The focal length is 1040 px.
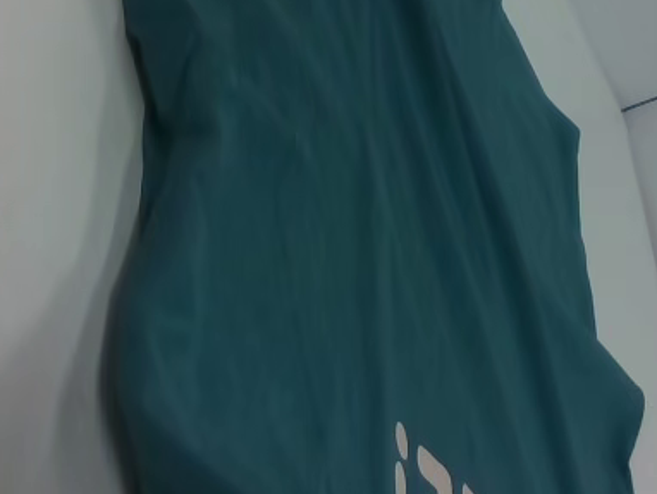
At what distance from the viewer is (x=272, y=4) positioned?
1.273 feet

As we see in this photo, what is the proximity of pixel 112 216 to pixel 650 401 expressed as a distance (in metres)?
0.686

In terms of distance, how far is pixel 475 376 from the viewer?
47.2cm

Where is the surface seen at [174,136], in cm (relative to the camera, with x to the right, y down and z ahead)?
(-4.2, -3.0, 28.5)

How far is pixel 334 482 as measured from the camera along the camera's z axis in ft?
1.052

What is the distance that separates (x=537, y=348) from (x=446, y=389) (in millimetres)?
137

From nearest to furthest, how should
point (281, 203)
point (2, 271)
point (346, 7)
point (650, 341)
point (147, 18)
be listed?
point (2, 271) → point (147, 18) → point (281, 203) → point (346, 7) → point (650, 341)

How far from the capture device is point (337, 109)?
419 mm

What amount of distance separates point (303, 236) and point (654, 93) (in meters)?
0.966

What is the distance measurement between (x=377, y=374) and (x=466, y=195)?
0.184 m

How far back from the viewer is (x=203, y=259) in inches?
10.80

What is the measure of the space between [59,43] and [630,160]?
1.003m

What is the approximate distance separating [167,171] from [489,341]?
24.9 cm

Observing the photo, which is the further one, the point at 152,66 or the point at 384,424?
the point at 384,424

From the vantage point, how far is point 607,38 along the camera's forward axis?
3.793 ft

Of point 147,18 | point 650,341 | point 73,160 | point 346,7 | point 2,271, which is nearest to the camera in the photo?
point 2,271

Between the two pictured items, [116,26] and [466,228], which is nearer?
[116,26]

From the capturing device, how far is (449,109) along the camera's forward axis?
54.0cm

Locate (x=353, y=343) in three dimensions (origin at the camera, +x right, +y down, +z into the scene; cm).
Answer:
(0.9, 3.3, 36.3)

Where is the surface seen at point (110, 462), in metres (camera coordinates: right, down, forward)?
(-0.049, 0.048, 0.234)

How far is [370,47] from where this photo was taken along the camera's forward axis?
1.571 feet

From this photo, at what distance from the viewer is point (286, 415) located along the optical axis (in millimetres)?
303
